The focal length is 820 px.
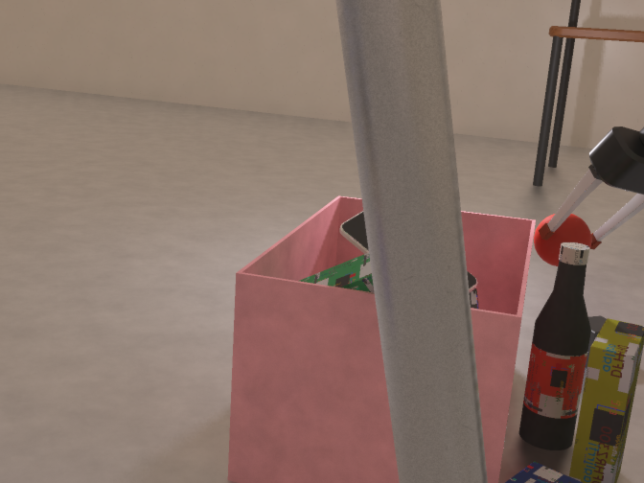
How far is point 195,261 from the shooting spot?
152.3 cm

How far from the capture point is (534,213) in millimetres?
2104

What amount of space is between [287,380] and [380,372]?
91 millimetres

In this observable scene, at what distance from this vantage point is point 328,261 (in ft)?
3.60

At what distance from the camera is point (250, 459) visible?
0.81m

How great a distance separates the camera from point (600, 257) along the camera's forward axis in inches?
68.43

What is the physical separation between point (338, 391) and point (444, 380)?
383 millimetres

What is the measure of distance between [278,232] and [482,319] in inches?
42.40

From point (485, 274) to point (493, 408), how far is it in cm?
37.8

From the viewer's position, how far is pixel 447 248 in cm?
37.7

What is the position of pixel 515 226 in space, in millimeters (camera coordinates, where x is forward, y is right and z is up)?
(1061, 247, 19)

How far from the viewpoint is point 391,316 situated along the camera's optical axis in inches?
15.36

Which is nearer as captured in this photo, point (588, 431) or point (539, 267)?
point (588, 431)

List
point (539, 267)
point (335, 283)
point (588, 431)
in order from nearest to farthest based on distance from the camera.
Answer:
point (335, 283), point (588, 431), point (539, 267)

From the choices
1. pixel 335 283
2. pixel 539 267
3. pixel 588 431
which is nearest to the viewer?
pixel 335 283

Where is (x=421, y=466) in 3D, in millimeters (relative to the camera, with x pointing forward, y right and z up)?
(408, 49, -111)

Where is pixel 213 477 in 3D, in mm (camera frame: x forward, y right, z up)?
(827, -110, -239)

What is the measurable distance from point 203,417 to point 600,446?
16.95 inches

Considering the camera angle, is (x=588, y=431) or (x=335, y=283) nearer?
(x=335, y=283)

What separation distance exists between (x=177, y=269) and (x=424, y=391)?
3.659ft

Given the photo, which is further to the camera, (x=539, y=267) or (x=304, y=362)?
(x=539, y=267)

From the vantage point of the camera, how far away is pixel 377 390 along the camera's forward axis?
755mm

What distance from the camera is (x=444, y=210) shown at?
0.37m
